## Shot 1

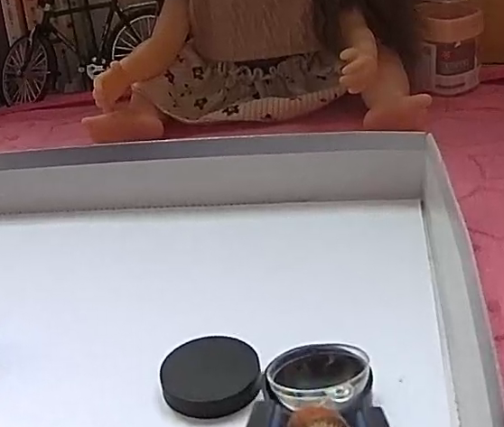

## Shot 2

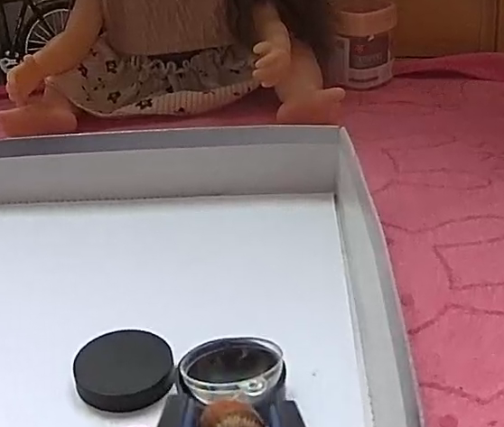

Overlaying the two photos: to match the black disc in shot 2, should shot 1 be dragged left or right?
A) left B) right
A) left
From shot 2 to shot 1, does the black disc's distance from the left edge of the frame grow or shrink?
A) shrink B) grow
B) grow
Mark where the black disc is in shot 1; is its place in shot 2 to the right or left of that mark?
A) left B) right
A) left
